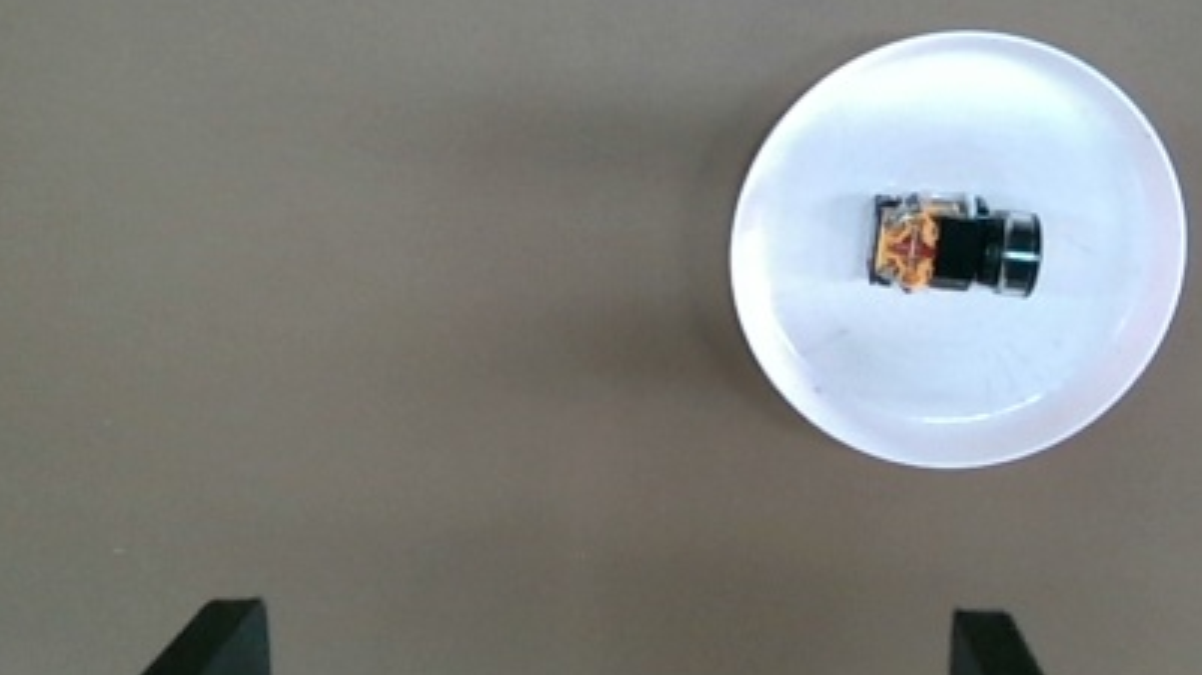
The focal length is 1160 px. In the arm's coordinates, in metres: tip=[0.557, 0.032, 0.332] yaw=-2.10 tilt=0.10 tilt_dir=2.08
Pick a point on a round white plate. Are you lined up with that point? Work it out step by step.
Round white plate: pixel (933, 376)
Going straight down, the gripper lands at: (703, 199)
Error right in the picture ≈ 0.097 m
Error up in the picture ≈ -0.077 m
Picture right, in the arm's axes = (cos(yaw), sin(yaw)) = (cos(-2.10), sin(-2.10)) = (-0.505, -0.863)
Picture up, in the arm's axes = (-sin(yaw), cos(yaw)) = (0.863, -0.505)
Move = error right * picture right + error up * picture up = 0.097 * (-0.505, -0.863) + (-0.077) * (0.863, -0.505) = (-0.115, -0.045) m
Target = tip + move = (0.557, 0.032) + (-0.115, -0.045) = (0.442, -0.013) m
Length of the move = sqrt((-0.115)^2 + (-0.045)^2) = 0.123 m
Lined up (within 0.02 m)? 0.123 >= 0.02, so no
